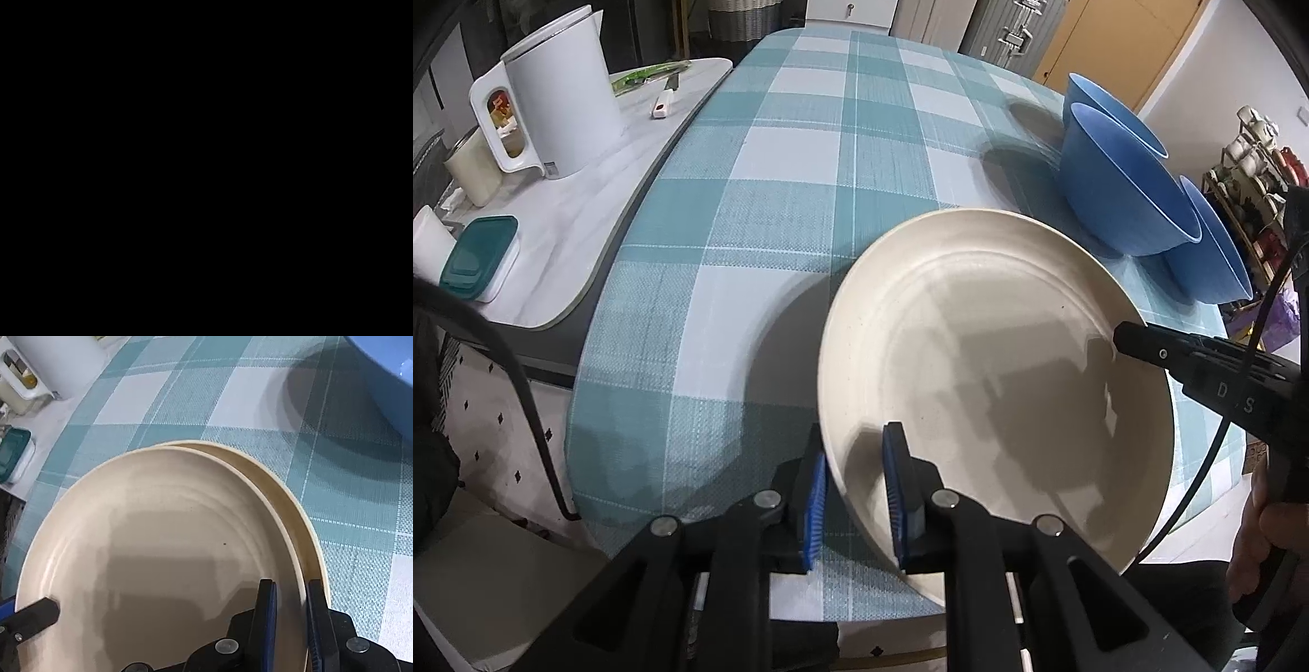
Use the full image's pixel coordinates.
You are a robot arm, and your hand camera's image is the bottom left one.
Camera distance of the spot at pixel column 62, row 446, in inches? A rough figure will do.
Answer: 12 inches
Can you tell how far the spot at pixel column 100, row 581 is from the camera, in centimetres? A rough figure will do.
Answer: 18 centimetres
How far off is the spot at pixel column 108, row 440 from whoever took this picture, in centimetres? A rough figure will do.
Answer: 28 centimetres
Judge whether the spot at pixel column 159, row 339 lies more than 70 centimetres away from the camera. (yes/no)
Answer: no
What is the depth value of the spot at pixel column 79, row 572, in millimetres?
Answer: 189 millimetres
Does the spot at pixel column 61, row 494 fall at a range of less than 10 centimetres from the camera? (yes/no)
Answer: no
